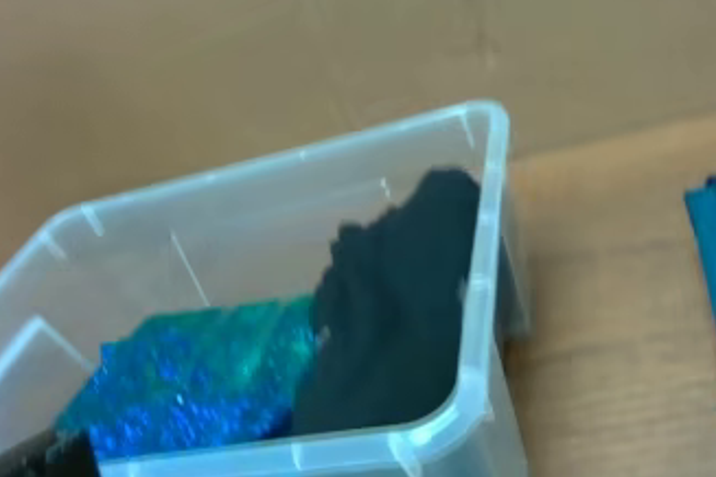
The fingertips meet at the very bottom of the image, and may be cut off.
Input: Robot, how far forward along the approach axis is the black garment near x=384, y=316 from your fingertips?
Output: 27.4 cm.
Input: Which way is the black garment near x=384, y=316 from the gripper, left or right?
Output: Left.
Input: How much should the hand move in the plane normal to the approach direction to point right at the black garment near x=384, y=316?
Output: 2.5 cm to the left / 15.5 cm down.
